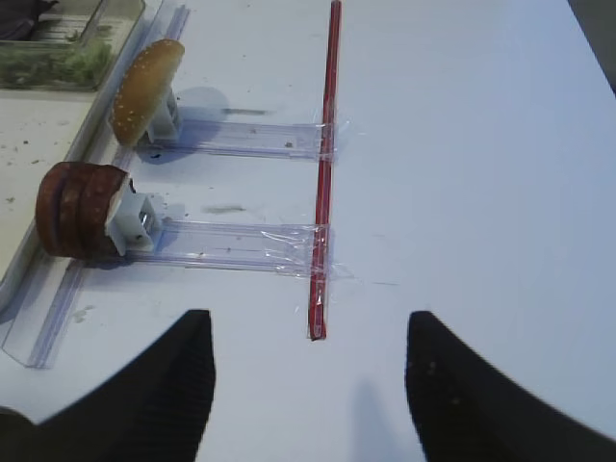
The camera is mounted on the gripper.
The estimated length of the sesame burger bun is 0.084 meters.
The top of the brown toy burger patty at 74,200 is 0.063 meters above the tabletop.
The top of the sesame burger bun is 0.085 meters above the tabletop.
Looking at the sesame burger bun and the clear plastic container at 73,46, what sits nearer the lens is the sesame burger bun.
